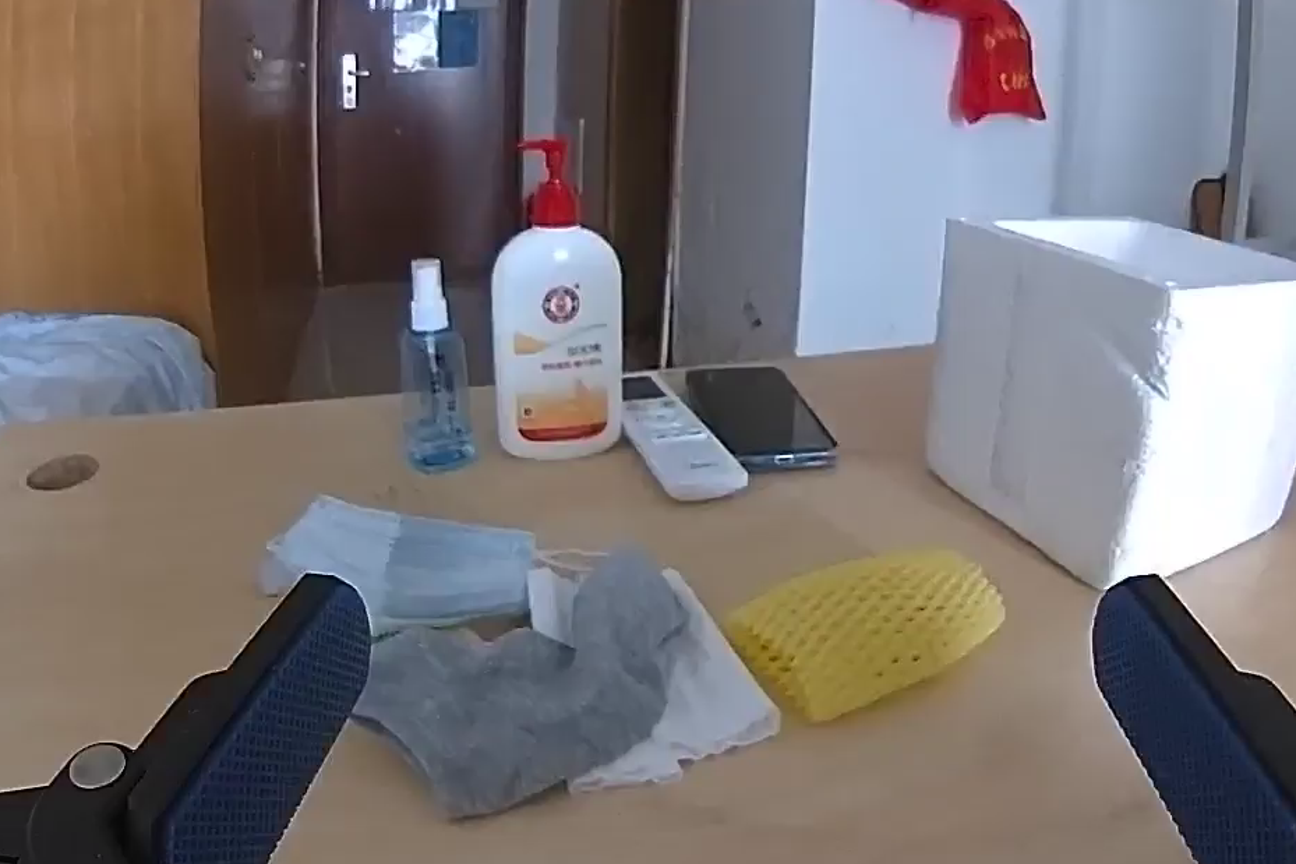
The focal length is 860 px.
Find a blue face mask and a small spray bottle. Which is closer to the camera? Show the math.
Blue face mask: at (417, 570), depth ≈ 32.5 cm
Small spray bottle: at (433, 362), depth ≈ 49.5 cm
Compare the depths: 32.5 < 49.5
Closer to the camera: blue face mask
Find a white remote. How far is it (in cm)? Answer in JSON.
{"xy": [689, 464], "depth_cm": 49.7}
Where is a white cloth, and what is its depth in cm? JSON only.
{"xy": [720, 709], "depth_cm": 30.7}
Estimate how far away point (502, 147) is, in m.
4.086
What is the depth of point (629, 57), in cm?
304.9
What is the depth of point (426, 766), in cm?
25.2
